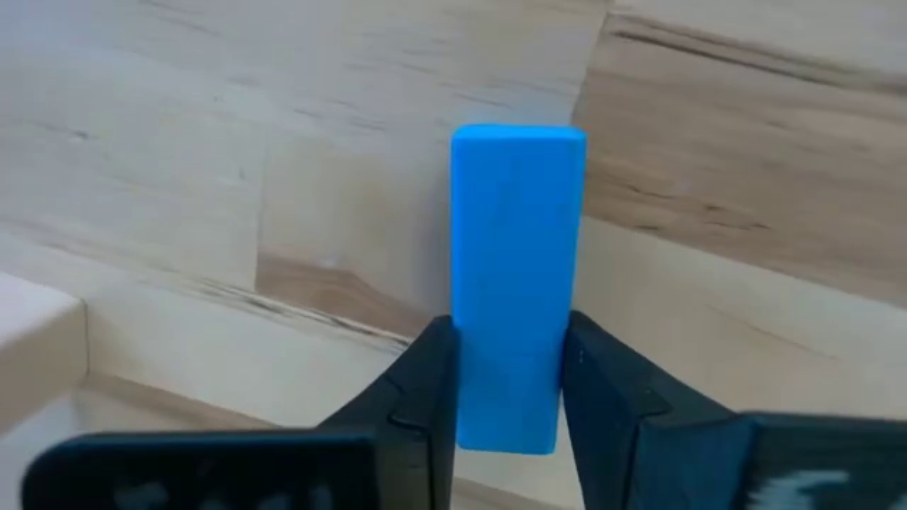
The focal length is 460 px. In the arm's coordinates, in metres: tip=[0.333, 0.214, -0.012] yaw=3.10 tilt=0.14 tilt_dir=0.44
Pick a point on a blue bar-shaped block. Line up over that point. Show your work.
Blue bar-shaped block: pixel (517, 255)
Going straight down, the gripper lands at: (506, 334)
Gap right in the picture ≈ 0.002 m
Gap up in the picture ≈ 0.027 m
Picture right, in the arm's axes = (cos(yaw), sin(yaw)) = (cos(3.10), sin(3.10)) = (-0.999, 0.042)
Picture up, in the arm's axes = (-sin(yaw), cos(yaw)) = (-0.042, -0.999)
Move = gap right × picture right + gap up × picture up = 0.002 × (-0.999, 0.042) + 0.027 × (-0.042, -0.999) = (-0.003, -0.027) m
Goal = tip + move = (0.333, 0.214) + (-0.003, -0.027) = (0.330, 0.187) m
Length of the move = √((-0.003)² + (-0.027)²) = 0.027 m
Lined up before moving (within 0.02 m)? 0.027 ≥ 0.02, so no
